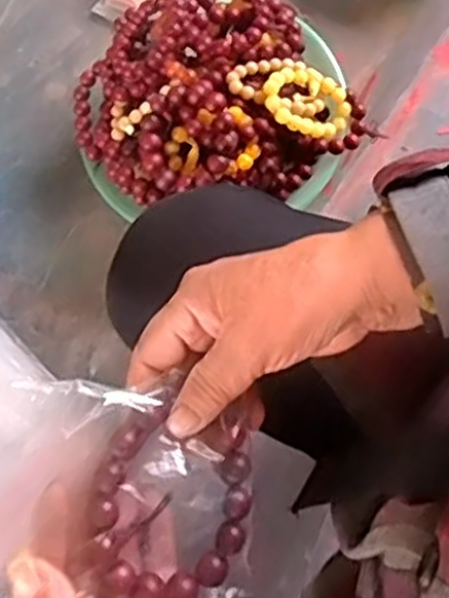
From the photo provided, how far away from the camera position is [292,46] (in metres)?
0.632

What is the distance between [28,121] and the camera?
75.0 cm

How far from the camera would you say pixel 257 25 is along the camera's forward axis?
0.613 metres

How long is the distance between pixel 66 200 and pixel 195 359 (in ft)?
1.322

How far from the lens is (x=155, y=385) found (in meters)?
0.367

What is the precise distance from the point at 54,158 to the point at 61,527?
45.9 cm

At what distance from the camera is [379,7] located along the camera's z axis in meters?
0.741

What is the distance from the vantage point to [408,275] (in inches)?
13.10

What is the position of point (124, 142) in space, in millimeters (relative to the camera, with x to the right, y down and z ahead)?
(-84, -134, 631)

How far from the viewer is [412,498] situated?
32.1 cm

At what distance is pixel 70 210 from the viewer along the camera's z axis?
2.385 feet

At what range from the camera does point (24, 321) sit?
2.335 ft

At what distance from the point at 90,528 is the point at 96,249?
39.4cm

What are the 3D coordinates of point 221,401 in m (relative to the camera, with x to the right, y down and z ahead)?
(0.000, 0.043, 0.353)

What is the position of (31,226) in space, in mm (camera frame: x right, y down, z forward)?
(-181, -72, 725)

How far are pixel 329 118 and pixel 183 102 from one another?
13.3 centimetres

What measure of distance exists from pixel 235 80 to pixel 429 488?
1.301 feet
